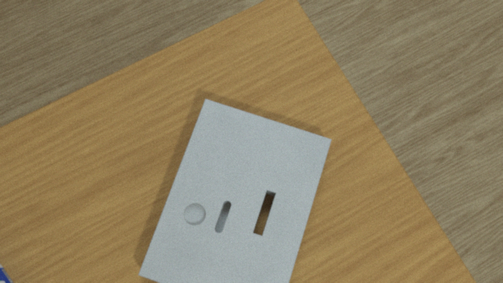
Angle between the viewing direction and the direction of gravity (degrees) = 14
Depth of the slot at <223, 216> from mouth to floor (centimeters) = 1.2
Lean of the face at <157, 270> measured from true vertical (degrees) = 90
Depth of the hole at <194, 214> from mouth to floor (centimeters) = 0.4
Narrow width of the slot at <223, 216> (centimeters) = 0.7
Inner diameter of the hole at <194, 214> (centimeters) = 1.9
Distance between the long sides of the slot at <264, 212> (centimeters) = 0.8
